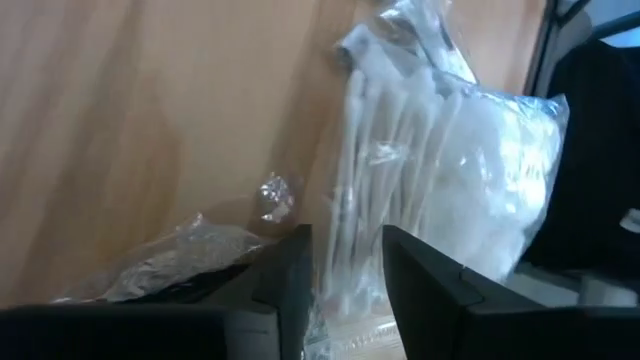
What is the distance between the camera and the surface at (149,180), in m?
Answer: Along the camera's viewing axis, the surface at (149,180) is 0.081 m out.
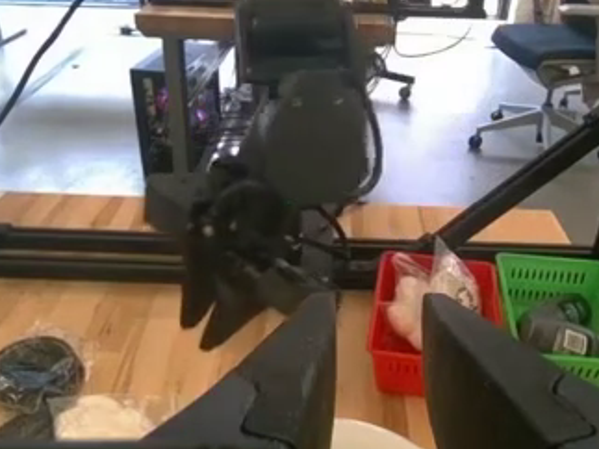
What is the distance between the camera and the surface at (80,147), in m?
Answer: Along the camera's viewing axis, the surface at (80,147) is 2.914 m out.
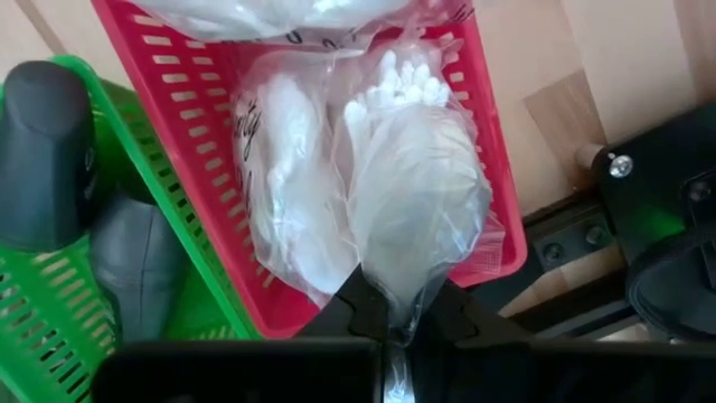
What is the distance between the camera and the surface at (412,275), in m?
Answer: Along the camera's viewing axis, the surface at (412,275) is 0.081 m out.
